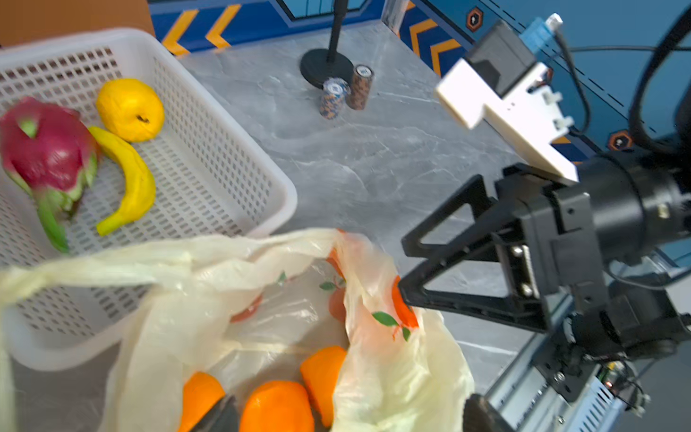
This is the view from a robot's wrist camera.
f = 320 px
Compute the norm of the vector from point x=546, y=176 to point x=276, y=175.
(A) 2.120 m
(B) 1.072 m
(C) 0.274 m
(D) 0.542 m
C

How far into the scene is point x=687, y=406, counting from the camera?
(A) 0.453 m
(B) 1.688 m
(C) 0.875 m
A

Please compare point x=546, y=176 and point x=212, y=316 and say which is nearer to the camera.
(A) point x=212, y=316
(B) point x=546, y=176
B

Compare the depth of point x=276, y=175 and point x=523, y=42; which is closer to the camera?
(A) point x=523, y=42
(B) point x=276, y=175
A

At what distance from the camera does point x=267, y=98 appear?
(A) 0.130 m
(B) 0.277 m
(C) 0.593 m
(D) 1.267 m
C

What's the z-distance of point x=605, y=90 from the camera?
(A) 0.305 m
(B) 0.156 m
(C) 0.595 m
C

